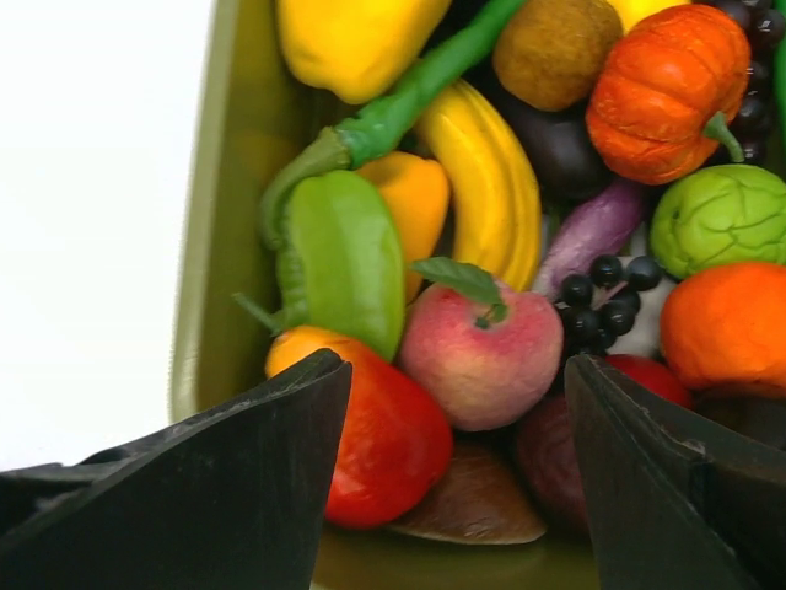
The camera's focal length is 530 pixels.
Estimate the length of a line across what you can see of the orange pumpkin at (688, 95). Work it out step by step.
True size ≈ 6.9 cm
Edges: (594, 87), (741, 100)
Apparent size = √((741 − 594)² + (100 − 87)²) = 148 px
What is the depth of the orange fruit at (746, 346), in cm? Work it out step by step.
True size ≈ 5.8 cm
Edges: (746, 262), (746, 393)
Apparent size = 393 − 262 = 131 px
Depth = focal length × true size / apparent size = 530 × 5.8 / 131 = 23.5 cm
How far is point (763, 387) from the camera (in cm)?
22.1
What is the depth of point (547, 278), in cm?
29.6
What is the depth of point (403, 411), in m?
0.186
